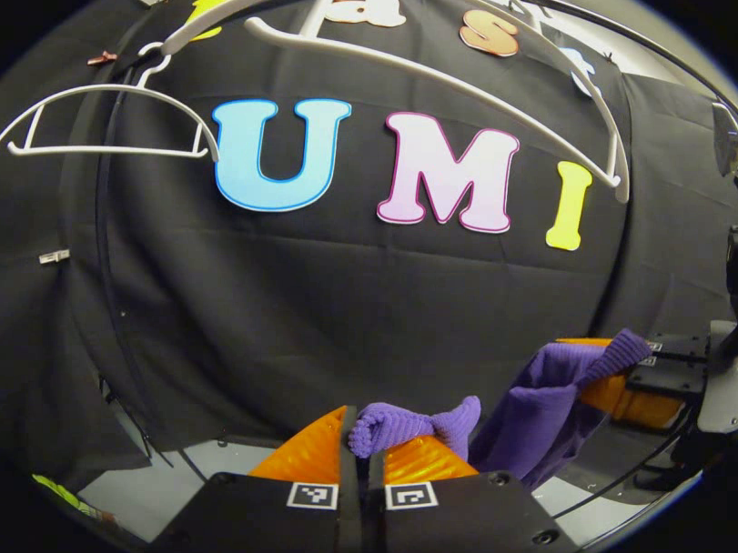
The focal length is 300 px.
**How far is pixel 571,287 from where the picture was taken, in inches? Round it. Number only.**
28

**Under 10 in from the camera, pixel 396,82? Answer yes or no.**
no

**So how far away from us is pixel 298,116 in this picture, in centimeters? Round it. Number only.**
53

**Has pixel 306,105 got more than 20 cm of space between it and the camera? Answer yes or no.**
yes

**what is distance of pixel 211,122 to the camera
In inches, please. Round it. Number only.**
20

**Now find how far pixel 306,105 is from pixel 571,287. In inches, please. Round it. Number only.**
35

